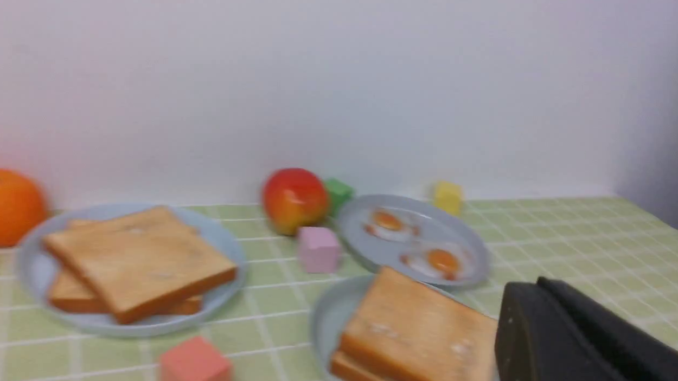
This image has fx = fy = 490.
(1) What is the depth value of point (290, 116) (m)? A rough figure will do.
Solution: 0.58
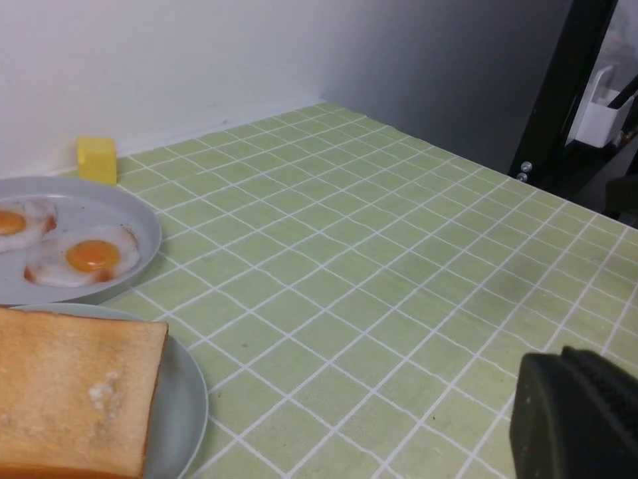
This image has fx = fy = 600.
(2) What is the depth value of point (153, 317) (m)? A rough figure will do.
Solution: 0.48
